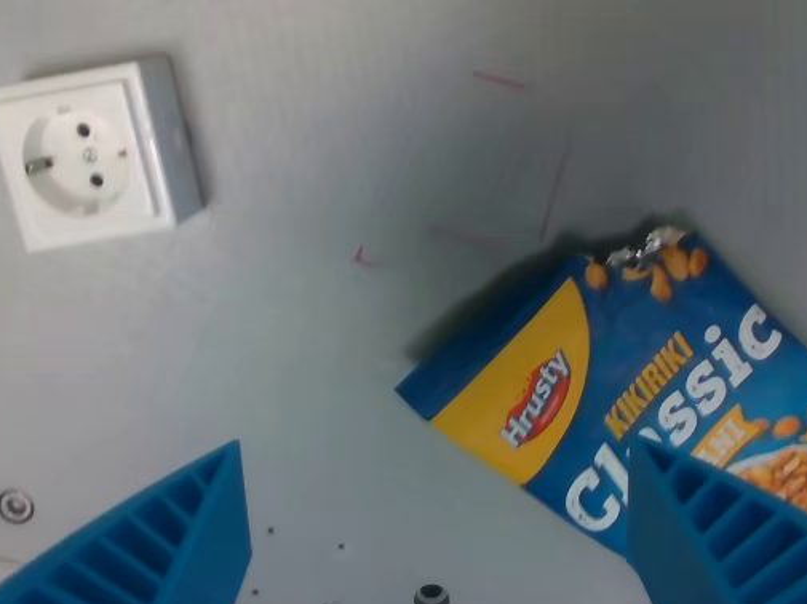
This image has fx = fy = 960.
Query: Determine whether the white wall socket is narrower than 7 in. Answer yes or no.
Result: yes
